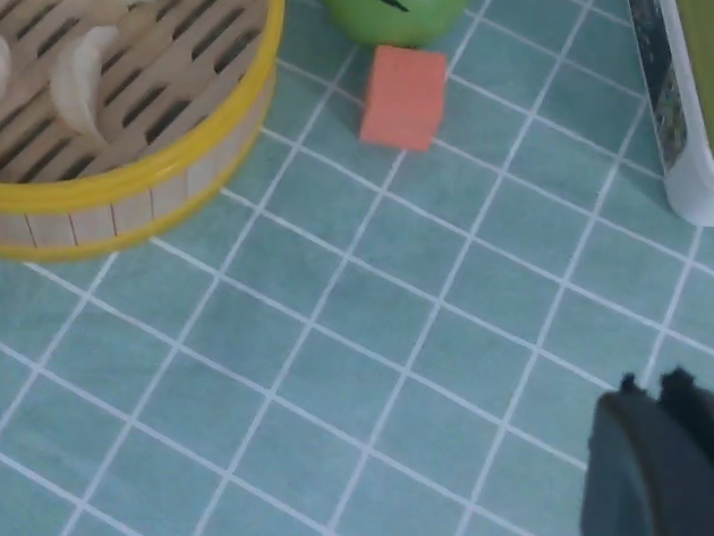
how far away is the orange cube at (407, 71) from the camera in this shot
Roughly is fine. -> 0.50 m
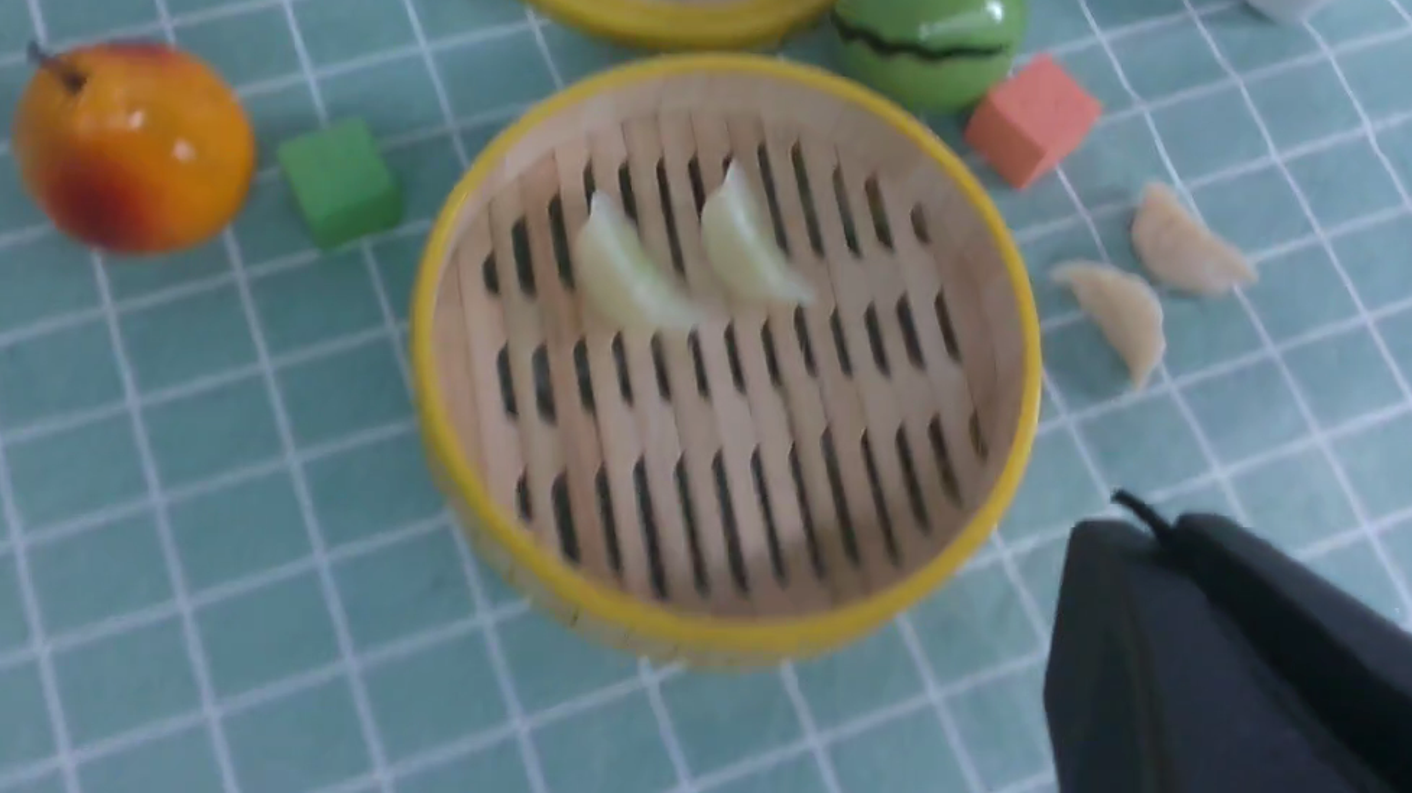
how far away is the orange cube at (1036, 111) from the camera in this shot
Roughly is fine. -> 0.52 m
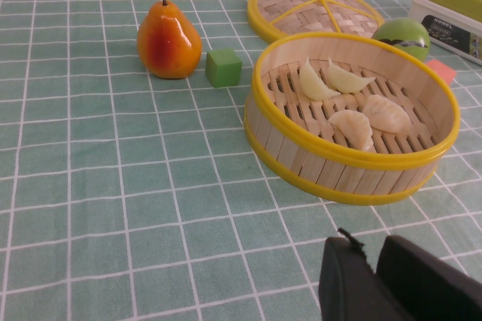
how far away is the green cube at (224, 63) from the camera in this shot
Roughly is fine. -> 0.49 m
